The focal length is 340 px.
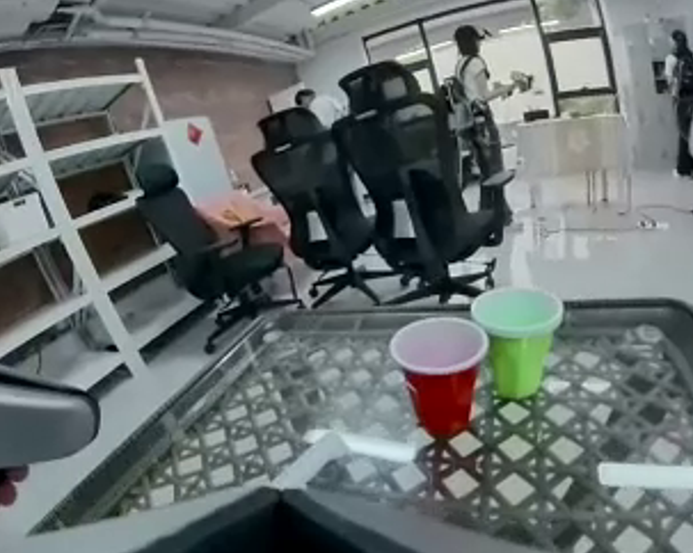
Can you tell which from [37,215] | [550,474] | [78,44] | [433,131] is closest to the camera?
[550,474]

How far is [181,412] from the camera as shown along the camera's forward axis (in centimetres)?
37.9

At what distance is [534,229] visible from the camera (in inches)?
103.57

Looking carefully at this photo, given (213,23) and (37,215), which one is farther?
(213,23)

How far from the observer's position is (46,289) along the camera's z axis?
1853mm

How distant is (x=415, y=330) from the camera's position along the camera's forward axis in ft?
0.977

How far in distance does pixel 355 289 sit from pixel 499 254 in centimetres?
99.9

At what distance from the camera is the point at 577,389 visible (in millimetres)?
299

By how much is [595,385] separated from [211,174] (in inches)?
114.35

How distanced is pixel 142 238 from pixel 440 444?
2.992m

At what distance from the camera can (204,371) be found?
1.486 ft

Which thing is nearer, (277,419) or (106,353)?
(277,419)

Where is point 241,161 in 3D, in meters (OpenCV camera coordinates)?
(-1.215, -1.405, 3.930)

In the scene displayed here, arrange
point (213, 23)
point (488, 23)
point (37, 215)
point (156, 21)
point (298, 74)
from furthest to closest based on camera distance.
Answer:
1. point (298, 74)
2. point (488, 23)
3. point (213, 23)
4. point (156, 21)
5. point (37, 215)

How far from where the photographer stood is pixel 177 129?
237.9 cm

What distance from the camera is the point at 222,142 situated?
12.054 feet

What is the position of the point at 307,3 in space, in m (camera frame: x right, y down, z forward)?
(-0.349, -3.421, 3.779)

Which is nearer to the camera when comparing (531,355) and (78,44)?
(531,355)

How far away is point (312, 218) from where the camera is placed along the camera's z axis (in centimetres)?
179.8

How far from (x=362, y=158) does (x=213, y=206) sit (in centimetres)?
150.9

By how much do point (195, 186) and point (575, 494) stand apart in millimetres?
2792

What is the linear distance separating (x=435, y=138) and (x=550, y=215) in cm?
219.4

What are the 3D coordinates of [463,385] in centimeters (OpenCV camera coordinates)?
(8.8, 7.9, 24.8)
